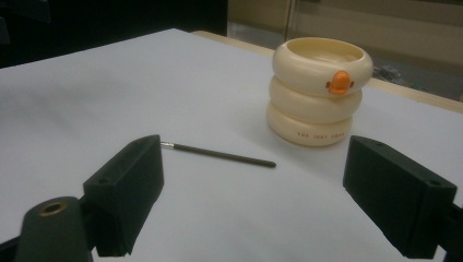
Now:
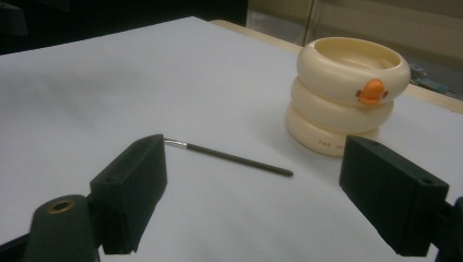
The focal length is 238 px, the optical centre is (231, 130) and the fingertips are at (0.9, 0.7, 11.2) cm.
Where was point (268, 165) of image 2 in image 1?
[251, 158]
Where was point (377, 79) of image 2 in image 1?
[343, 70]
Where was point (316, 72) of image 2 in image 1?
[289, 68]
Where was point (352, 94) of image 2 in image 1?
[322, 86]
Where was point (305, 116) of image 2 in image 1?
[283, 111]
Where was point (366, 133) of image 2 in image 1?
[340, 122]
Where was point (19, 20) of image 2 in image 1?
[3, 31]
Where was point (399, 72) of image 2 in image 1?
[362, 64]
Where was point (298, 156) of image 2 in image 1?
[280, 149]
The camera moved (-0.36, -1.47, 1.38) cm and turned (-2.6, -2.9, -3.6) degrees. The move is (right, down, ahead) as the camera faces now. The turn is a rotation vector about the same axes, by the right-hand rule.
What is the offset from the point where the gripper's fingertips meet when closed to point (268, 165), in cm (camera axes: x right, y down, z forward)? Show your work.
Match in image 1: (251, 158)
Lens distortion: small
With the camera's turn undone = (251, 158) rotated by (2.6, 2.9, 3.6) degrees = (262, 149)
Parallax in y = 149 - 165 = -16 px
Pixels from centre = 149 - 130 = 19 px
Depth = (focal length * move down - pixels from centre * move ahead) / parallax = (238 * (-1.47) - 19 * 1.38) / (-16) = (-349.86 - 26.22) / (-16) = -376.08 / (-16) = 23.5 cm
Right of the camera = (x - centre x) * depth / focal length = (268 - 231) * 23.5 / 238 = 3.7 cm
Down from the camera = (y - centre y) * depth / focal length = (165 - 130) * 23.5 / 238 = 3.5 cm
Offset = (right, down, depth) - fingertips = (3.7, 3.5, 23.5) - (0.9, 0.7, 11.2) = (2.8, 2.8, 12.3) cm
Between the fingers? no
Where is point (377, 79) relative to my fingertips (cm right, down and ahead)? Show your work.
Match in image 1: (343, 70)
Lens distortion: small, but the point shifts too little to triangulate reliably
Depth ~ 19.3 cm
Right of the camera ~ 12.0 cm
Down from the camera ~ -4.2 cm
Offset = (right, down, depth) - fingertips = (12.0, -4.2, 19.3) - (0.9, 0.7, 11.2) = (11.1, -4.9, 8.1) cm
Between the fingers? no
